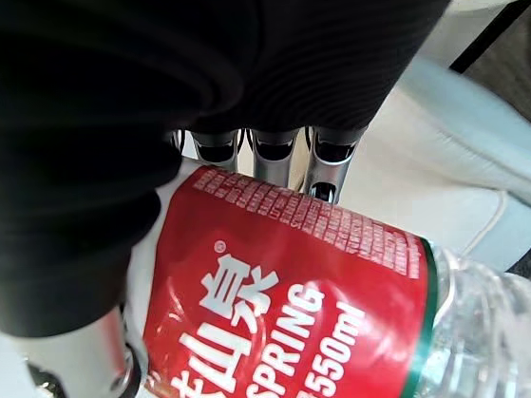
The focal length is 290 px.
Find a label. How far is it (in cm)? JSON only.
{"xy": [293, 305], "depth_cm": 7.2}
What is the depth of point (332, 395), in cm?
6.9
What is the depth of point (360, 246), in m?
0.08
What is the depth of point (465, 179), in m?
0.38
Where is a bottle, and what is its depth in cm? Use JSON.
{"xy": [491, 387], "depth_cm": 6.9}
